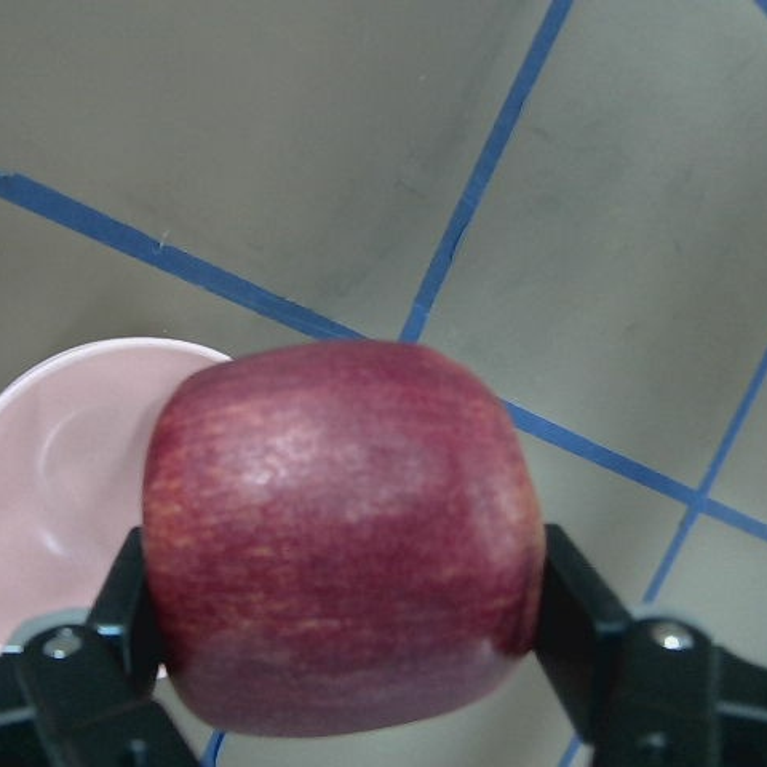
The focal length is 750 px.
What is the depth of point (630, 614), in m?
0.115
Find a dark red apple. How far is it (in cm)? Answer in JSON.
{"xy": [345, 526], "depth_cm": 12.1}
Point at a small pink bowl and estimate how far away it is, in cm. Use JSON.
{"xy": [40, 504], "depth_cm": 28.4}
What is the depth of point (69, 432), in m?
0.281
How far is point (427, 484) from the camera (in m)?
0.123
